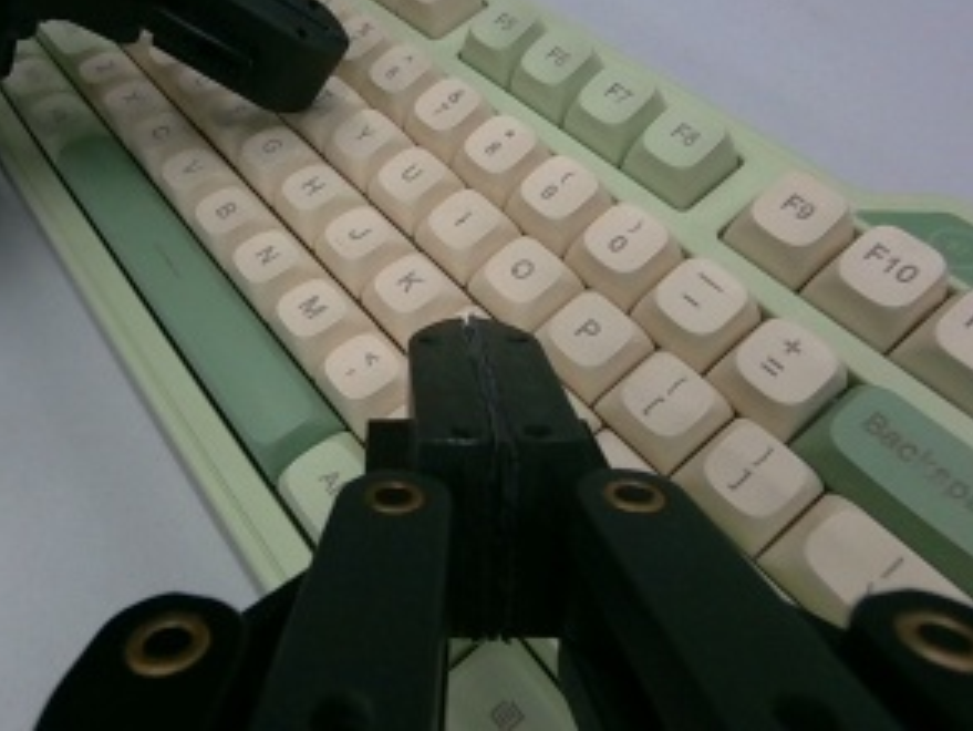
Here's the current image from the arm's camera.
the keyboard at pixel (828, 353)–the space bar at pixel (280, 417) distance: 0.10 m
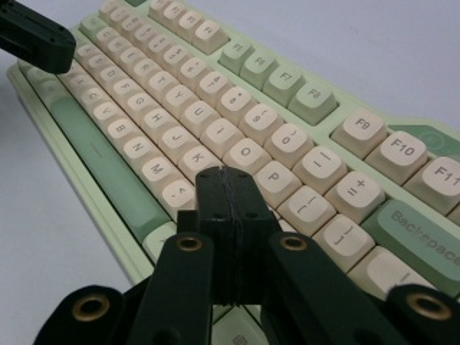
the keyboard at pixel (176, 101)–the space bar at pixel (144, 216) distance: 0.07 m
